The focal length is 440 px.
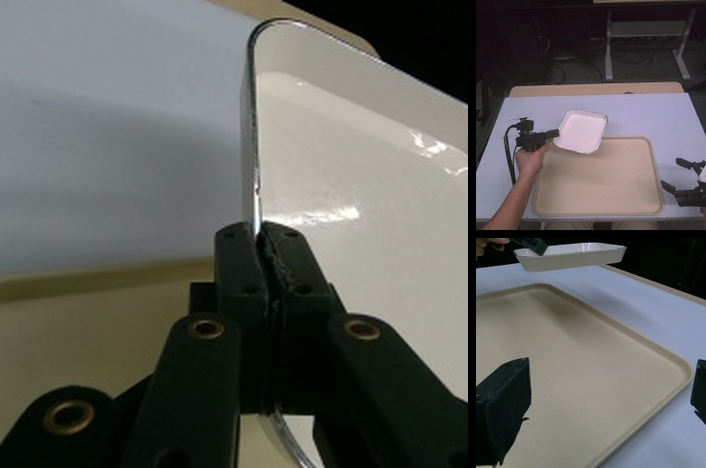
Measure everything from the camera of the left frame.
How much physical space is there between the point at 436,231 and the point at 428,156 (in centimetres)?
4.1

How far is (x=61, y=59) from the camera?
0.798 ft

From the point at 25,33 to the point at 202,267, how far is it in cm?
16.3

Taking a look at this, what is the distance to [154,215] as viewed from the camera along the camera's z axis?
23.2cm

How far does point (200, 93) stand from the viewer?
305 mm

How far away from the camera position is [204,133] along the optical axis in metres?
0.288

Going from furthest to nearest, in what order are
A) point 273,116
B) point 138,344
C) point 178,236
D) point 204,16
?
point 204,16, point 178,236, point 138,344, point 273,116

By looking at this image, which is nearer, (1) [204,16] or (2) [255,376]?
(2) [255,376]

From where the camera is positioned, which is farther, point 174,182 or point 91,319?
point 174,182

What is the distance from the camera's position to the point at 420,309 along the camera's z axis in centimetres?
14.9

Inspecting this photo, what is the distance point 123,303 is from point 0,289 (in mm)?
52

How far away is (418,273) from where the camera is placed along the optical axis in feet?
0.523

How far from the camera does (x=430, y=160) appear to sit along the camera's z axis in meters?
0.197

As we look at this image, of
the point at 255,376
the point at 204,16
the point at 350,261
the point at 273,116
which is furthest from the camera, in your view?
the point at 204,16

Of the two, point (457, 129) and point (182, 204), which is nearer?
point (457, 129)

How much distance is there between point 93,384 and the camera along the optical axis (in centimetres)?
16.8

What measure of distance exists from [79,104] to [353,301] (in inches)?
7.21

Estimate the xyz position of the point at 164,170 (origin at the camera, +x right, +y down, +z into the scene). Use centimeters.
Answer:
(-4.0, -3.7, 25.2)

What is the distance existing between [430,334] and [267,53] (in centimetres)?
11.9

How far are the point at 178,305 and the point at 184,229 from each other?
0.050 metres

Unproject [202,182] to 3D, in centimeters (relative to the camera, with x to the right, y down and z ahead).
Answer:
(-1.9, -3.1, 26.5)

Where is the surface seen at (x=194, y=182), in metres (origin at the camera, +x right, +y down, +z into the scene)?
(-0.024, -0.031, 0.261)

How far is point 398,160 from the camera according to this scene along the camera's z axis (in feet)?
0.613
